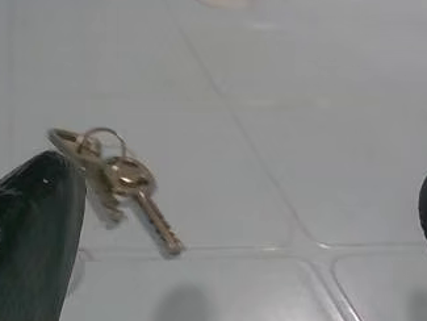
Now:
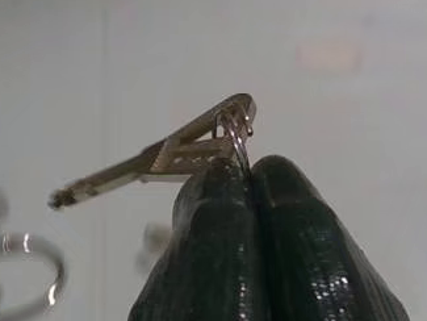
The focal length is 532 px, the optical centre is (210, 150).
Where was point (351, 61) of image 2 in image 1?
[245, 8]
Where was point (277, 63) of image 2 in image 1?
[178, 5]
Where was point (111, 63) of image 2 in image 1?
out of view
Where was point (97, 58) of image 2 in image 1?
out of view
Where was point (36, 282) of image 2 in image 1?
out of view
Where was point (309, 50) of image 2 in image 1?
out of view
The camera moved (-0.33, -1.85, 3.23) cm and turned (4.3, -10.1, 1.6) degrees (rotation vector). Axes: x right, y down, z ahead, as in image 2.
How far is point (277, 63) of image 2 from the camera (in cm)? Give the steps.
Same point in image 1: (178, 5)
Lens distortion: small
Corrected for the turn = (178, 5) rotated by (-4.3, 10.1, -1.6) degrees = (268, 46)
Parallax in y = 46 - 63 = -17 px
Pixels from centre = 46 - 150 = -104 px
Depth = (focal length * move down - pixels from centre * move ahead) / parallax = (532 * (-1.85) - (-104) * 3.23) / (-17) = (-984.2 - (-335.92)) / (-17) = -648.28 / (-17) = 38.1 cm
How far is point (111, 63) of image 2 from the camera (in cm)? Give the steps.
Same point in image 1: out of view, so can't triangulate
Estimated depth ~ 37.2 cm
